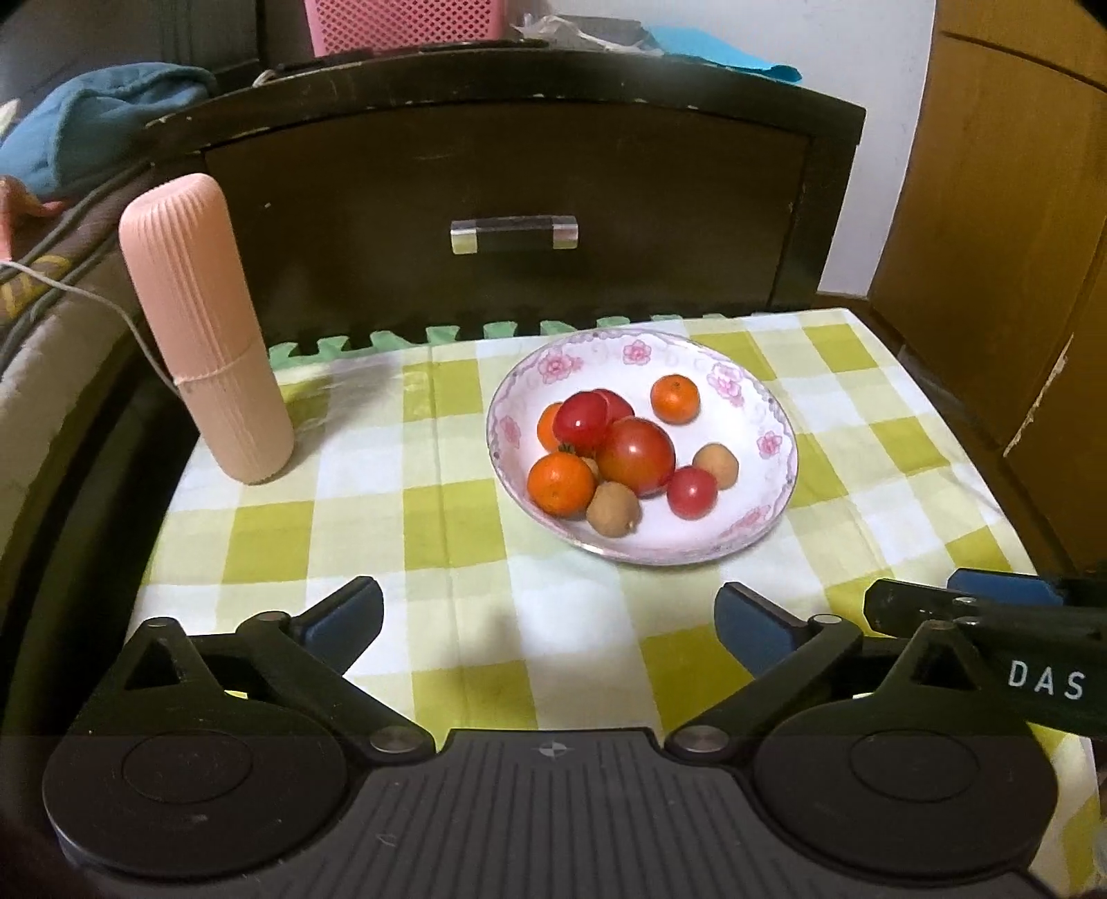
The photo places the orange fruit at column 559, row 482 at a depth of 25.3 centimetres.
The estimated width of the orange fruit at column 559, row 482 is 3.2 centimetres.
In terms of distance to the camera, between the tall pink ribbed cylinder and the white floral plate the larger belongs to the white floral plate.
